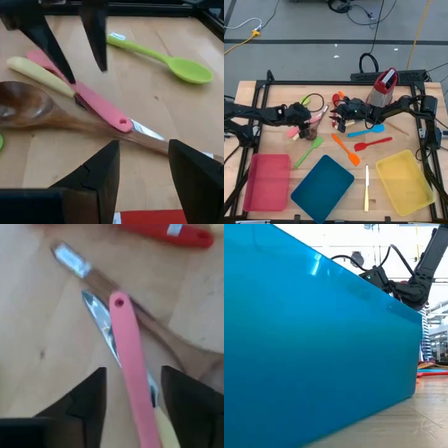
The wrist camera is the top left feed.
how much the gripper must go left-right, up-down and front-back for touching the cream-handled knife @ (39, 71)? Answer: Left 114 millimetres; up 17 millimetres; forward 152 millimetres.
How far would my fingertips travel in a straight line to get to the brown wooden spoon @ (14, 102)? Answer: 150 millimetres.
How far must I push the gripper forward so the fingertips line up with the green spoon @ (173, 62)? Answer: 185 millimetres.
How far is the green spoon @ (173, 62) displaced sideways from the gripper fingers? Answer: Right 57 millimetres.
